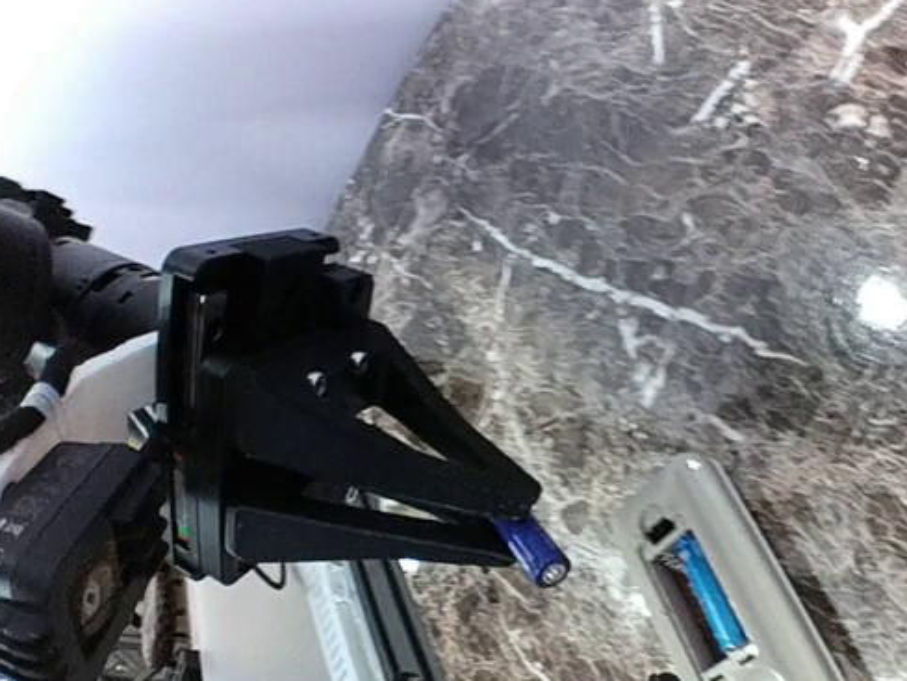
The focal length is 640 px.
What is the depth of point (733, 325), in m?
0.234
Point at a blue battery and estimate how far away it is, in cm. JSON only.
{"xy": [728, 629], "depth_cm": 18.4}
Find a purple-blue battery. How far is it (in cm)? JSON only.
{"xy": [542, 559], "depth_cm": 14.9}
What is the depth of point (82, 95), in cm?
48.6
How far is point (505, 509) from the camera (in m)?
0.154
